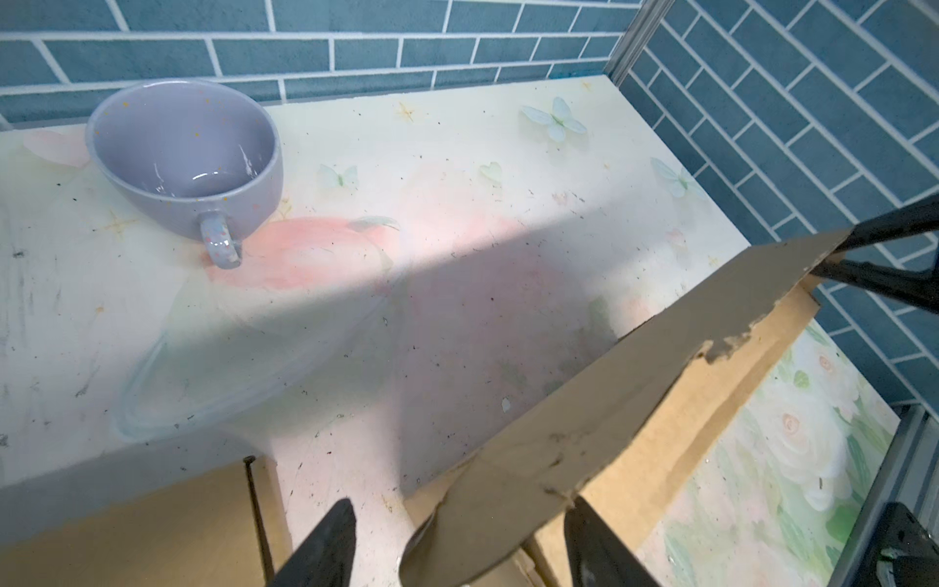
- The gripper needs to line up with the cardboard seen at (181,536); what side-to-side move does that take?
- It comes to 5.8 in left.
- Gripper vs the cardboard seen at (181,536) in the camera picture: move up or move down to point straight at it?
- Move the hand down.
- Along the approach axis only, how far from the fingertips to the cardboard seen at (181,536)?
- 2.0 in.
